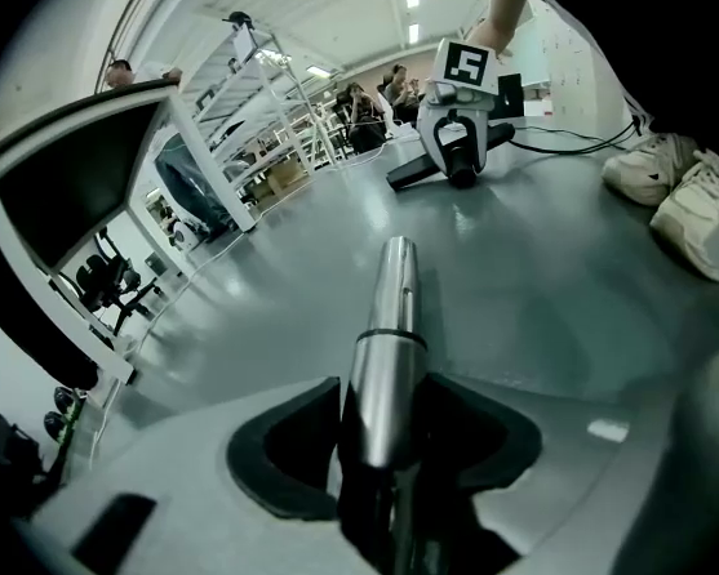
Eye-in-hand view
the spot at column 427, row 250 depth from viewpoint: 20.6cm
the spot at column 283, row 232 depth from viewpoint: 51.0cm
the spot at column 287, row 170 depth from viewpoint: 177.1cm
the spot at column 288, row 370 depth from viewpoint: 16.9cm
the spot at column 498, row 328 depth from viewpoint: 11.5cm
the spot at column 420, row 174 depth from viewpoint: 34.7cm
